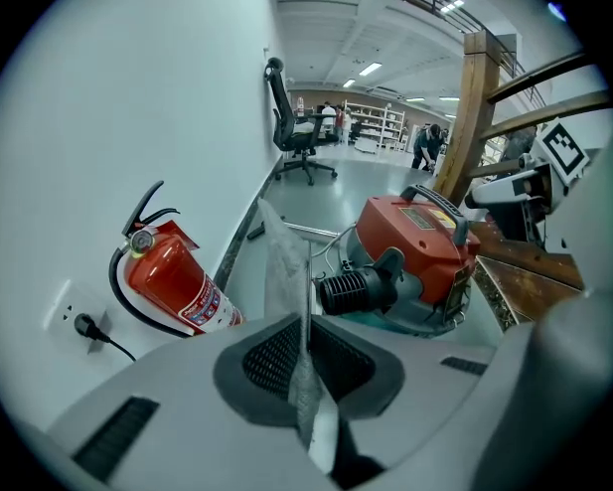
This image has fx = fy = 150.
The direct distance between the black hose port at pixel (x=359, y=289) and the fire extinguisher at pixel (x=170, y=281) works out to 0.29 m.
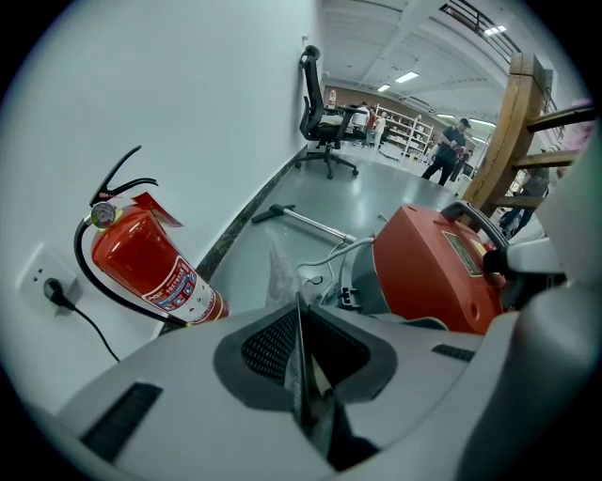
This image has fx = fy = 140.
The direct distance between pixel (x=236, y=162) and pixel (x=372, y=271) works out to 0.62 m.
